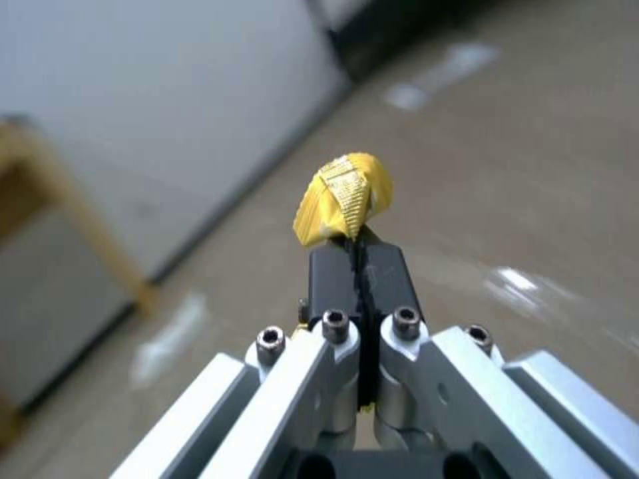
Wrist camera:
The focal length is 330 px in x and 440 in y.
[request] i need the depth for pixel x=467, y=80
[reply] 1.0 m
[request] How far is pixel x=500, y=40 from pixel x=467, y=80?
[reply] 0.2 m
[request] Pixel x=153, y=62 is how far from the camera?
[reply] 1.8 m
[request] So how far is pixel x=544, y=253 from pixel x=153, y=62?
[reply] 2.0 m
